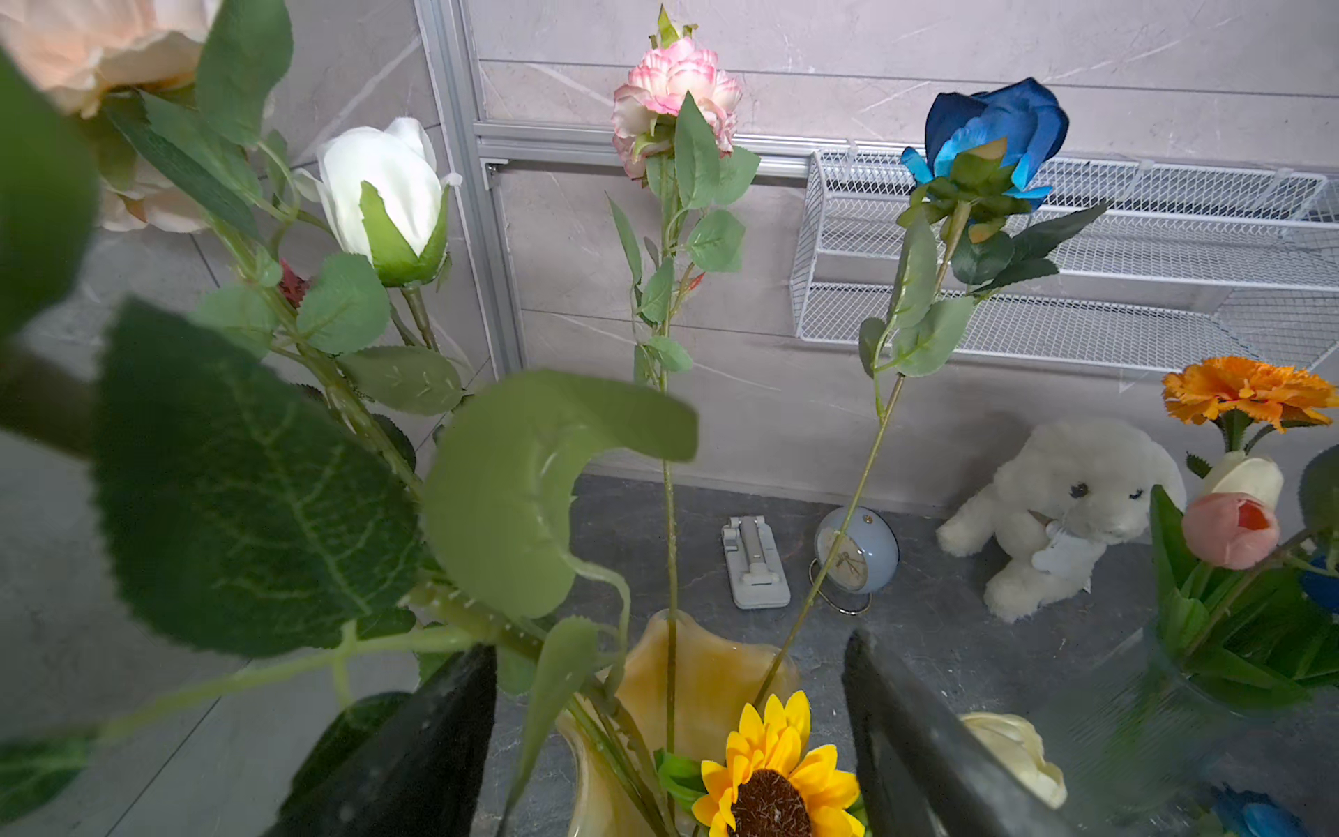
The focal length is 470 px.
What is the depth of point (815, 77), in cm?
42.8
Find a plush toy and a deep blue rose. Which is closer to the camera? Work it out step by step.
Plush toy: pixel (1062, 503), depth: about 46.0 cm
Deep blue rose: pixel (1020, 114), depth: about 21.2 cm
Comparison: 21.2 < 46.0
Closer: deep blue rose
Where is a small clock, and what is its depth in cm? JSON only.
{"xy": [862, 570], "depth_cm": 50.5}
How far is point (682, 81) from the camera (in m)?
0.260
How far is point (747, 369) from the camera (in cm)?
60.4
